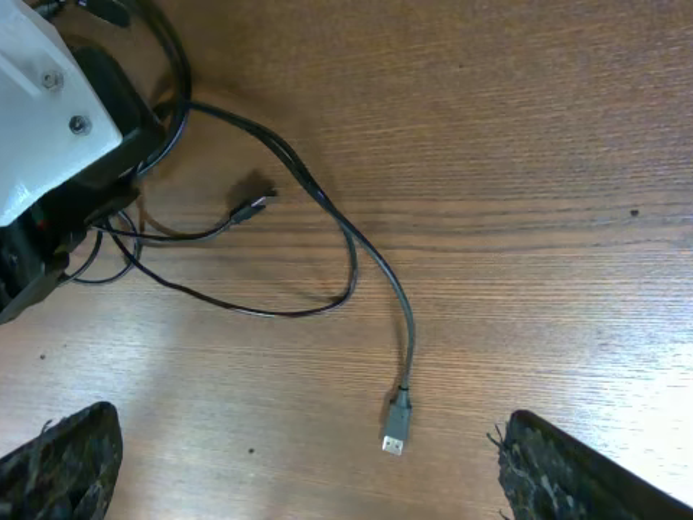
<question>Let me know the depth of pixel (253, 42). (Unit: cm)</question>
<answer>The depth is 25.6 centimeters.</answer>
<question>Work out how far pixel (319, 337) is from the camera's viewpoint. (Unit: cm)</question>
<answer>Close to 30.2 centimeters.</answer>
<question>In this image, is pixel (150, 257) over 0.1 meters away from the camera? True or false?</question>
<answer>True.</answer>
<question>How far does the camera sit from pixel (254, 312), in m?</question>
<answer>Roughly 0.309 meters.</answer>
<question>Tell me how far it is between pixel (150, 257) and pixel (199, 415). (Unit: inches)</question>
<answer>They're about 5.0 inches apart.</answer>
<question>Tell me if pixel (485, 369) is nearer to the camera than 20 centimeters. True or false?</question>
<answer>False.</answer>
